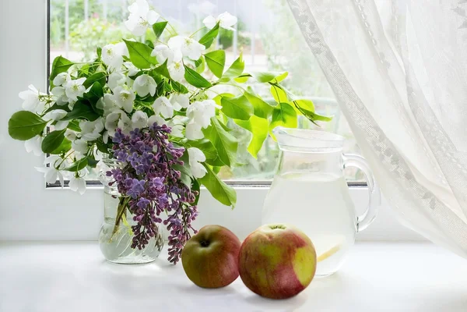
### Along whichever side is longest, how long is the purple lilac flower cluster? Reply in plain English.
Somewhere around 0.154 m.

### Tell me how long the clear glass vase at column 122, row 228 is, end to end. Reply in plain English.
Somewhere around 0.138 m.

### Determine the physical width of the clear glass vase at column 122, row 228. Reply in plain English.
It's about 0.079 m across.

